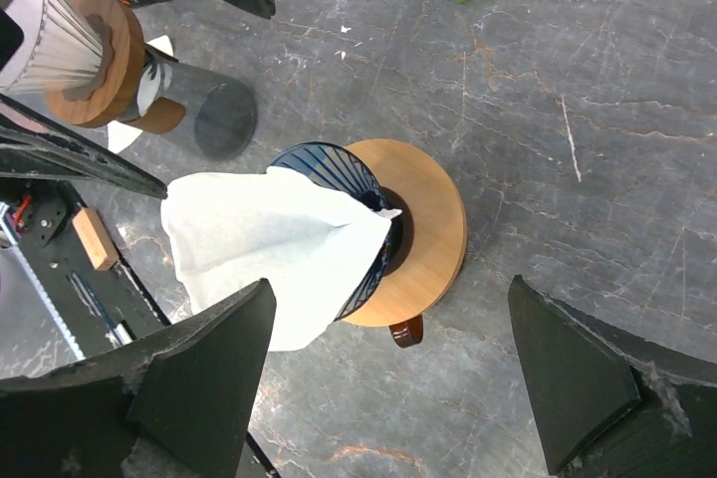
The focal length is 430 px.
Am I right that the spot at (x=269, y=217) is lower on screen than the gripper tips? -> no
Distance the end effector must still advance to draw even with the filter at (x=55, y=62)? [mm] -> 178 mm
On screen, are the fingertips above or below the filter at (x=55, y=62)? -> below
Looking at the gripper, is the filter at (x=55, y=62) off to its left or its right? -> left
